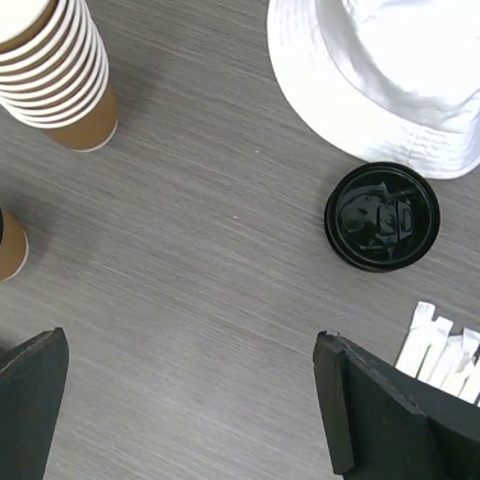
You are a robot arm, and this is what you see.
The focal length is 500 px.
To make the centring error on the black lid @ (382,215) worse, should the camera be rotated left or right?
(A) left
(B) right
A
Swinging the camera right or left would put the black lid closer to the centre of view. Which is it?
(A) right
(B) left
A
